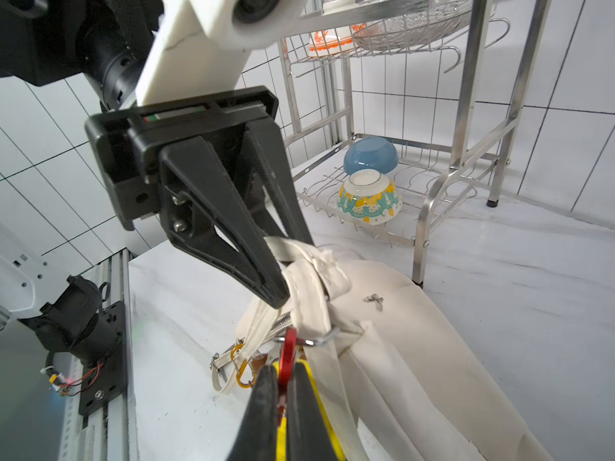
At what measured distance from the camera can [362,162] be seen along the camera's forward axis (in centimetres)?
55.3

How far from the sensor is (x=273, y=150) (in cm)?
13.1

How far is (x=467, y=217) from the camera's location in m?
0.497

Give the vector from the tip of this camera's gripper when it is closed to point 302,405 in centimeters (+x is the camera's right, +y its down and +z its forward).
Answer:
(0.8, -0.6, -2.4)

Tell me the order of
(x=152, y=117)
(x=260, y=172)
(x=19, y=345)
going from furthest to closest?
(x=19, y=345) > (x=260, y=172) > (x=152, y=117)

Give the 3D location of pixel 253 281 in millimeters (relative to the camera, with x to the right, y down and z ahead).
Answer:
(-27, 23, 125)

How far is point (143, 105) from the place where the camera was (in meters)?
0.105

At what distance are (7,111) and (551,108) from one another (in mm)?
938

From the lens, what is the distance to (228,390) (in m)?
0.335

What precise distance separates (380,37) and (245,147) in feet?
0.893

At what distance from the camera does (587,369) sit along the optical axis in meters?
0.306

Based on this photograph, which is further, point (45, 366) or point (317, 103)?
point (317, 103)

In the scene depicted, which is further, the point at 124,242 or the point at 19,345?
the point at 124,242

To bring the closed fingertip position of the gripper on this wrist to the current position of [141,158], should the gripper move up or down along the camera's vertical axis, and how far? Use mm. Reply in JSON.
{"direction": "up", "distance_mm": 78}

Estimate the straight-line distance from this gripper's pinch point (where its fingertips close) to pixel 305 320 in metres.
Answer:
0.023

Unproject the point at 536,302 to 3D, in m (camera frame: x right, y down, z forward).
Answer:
(0.294, 0.087, 0.368)

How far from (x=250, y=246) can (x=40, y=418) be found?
0.538m

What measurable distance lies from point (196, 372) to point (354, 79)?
747 mm

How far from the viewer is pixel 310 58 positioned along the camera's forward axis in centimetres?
42.7

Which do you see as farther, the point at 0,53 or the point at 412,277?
the point at 412,277

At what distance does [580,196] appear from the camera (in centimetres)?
47.1

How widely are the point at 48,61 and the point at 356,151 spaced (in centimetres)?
51.1

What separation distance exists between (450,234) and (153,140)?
1.604 feet

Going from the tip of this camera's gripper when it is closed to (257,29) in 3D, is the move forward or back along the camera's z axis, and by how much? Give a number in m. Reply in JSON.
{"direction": "back", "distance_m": 0.019}

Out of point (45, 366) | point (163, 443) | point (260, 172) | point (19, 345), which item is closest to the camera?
point (260, 172)

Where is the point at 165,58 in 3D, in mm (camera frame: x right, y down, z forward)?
(-54, -61, 93)

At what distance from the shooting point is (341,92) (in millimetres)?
796
